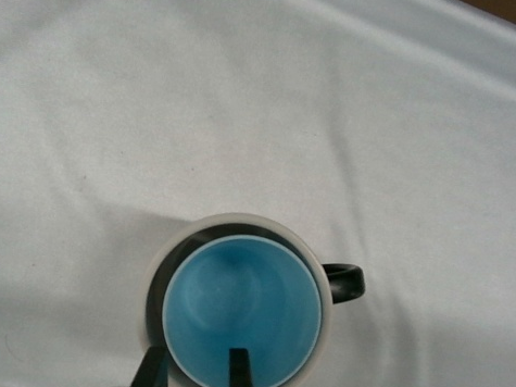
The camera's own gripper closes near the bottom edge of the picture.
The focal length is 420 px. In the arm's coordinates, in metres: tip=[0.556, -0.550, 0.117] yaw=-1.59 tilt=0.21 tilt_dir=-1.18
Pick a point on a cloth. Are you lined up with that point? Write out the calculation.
Cloth: at (37, 123)
Going straight down, the gripper lands at: (190, 366)
Gap right in the picture: about -0.083 m
Gap up in the picture: about 0.127 m
Picture right, in the arm's axes = (cos(yaw), sin(yaw)) = (cos(-1.59), sin(-1.59)) = (-0.019, -1.000)
Picture up, in the arm's axes = (-sin(yaw), cos(yaw)) = (1.000, -0.019)
Move = gap right * picture right + gap up * picture up = -0.083 * (-0.019, -1.000) + 0.127 * (1.000, -0.019) = (0.129, 0.081) m
Goal = tip + move = (0.556, -0.550) + (0.129, 0.081) = (0.685, -0.469) m
Distance to move = sqrt(0.129^2 + 0.081^2) = 0.152 m
Lined up (within 0.02 m)? 0.152 >= 0.02, so no
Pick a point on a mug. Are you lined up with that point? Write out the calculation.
Mug: at (307, 251)
Going straight down, the gripper lands at: (190, 366)
Gap right in the picture: about 0.058 m
Gap up in the picture: about 0.049 m
Picture right, in the arm's axes = (cos(yaw), sin(yaw)) = (cos(-1.59), sin(-1.59)) = (-0.019, -1.000)
Picture up, in the arm's axes = (-sin(yaw), cos(yaw)) = (1.000, -0.019)
Move = gap right * picture right + gap up * picture up = 0.058 * (-0.019, -1.000) + 0.049 * (1.000, -0.019) = (0.048, -0.059) m
Goal = tip + move = (0.556, -0.550) + (0.048, -0.059) = (0.604, -0.609) m
Distance to move = sqrt(0.048^2 + (-0.059)^2) = 0.076 m
Lined up (within 0.02 m)? 0.076 >= 0.02, so no
